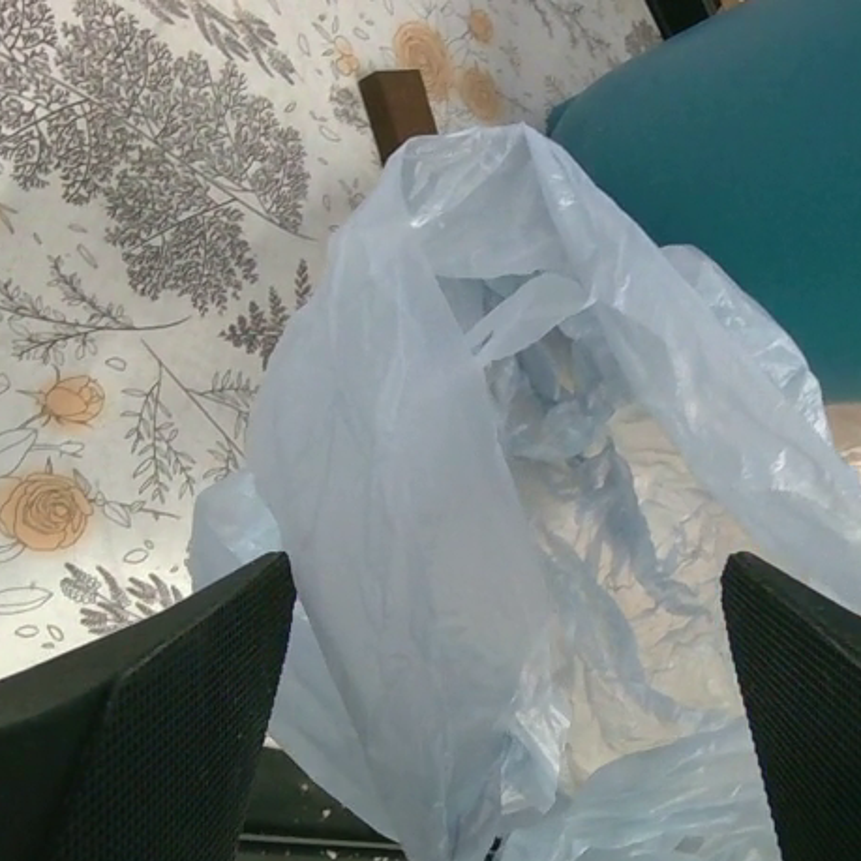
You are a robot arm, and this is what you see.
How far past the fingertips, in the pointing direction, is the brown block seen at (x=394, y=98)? The forward offset of the brown block seen at (x=394, y=98) from the gripper's fingertips along the gripper's pointing direction is 29.3 cm.
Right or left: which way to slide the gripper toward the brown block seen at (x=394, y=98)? The lateral correction needed for the brown block seen at (x=394, y=98) is to the left.
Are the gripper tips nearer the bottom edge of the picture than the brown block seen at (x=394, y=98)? Yes.
